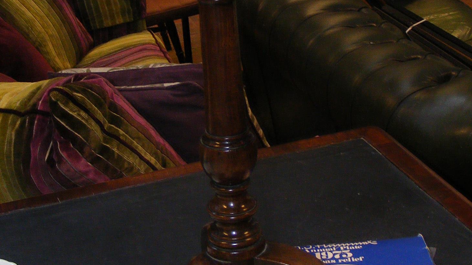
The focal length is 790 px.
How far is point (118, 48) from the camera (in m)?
2.344
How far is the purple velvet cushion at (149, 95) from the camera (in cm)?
158.8
